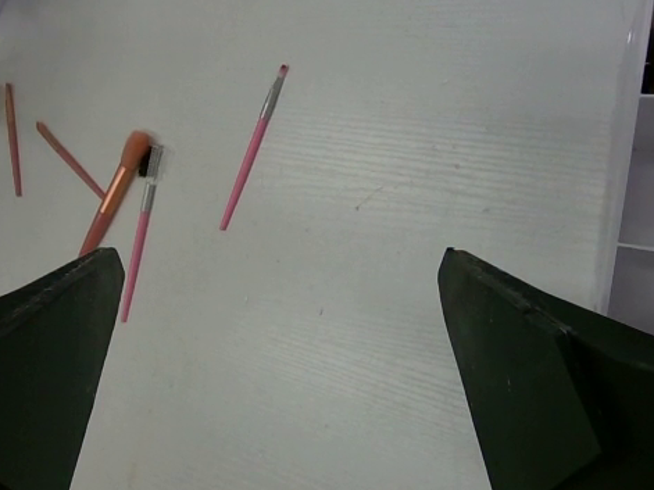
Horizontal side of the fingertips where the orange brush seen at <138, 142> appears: left
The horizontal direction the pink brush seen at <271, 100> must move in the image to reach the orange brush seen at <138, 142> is left.
